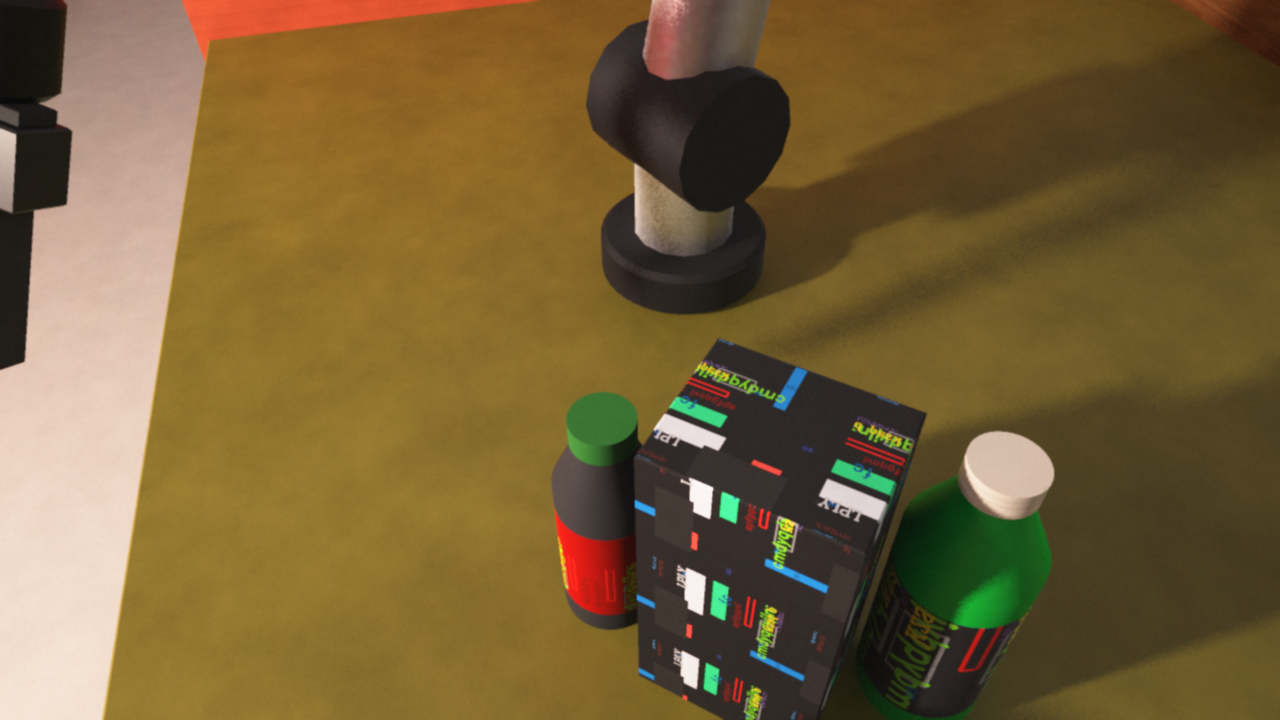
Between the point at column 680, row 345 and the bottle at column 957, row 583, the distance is 29.3 cm.
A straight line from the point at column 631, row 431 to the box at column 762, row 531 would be 8.3 cm long.
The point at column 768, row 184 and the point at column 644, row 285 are 18.6 cm apart.
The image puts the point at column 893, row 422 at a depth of 32.4 cm.
